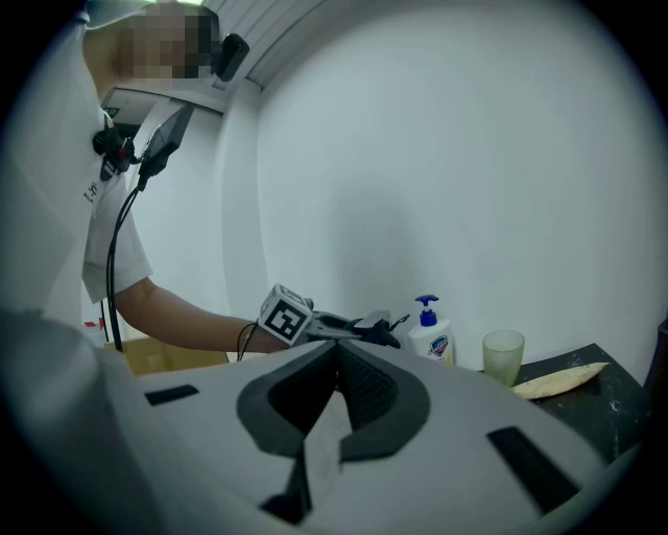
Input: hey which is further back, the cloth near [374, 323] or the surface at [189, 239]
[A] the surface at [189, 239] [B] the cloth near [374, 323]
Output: A
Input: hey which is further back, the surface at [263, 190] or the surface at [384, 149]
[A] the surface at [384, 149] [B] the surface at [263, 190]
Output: B
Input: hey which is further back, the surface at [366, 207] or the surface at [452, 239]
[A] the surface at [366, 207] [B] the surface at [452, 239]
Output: A
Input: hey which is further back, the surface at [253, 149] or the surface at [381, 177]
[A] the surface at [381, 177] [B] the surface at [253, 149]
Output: B
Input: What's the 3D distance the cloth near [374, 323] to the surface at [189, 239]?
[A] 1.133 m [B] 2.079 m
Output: A
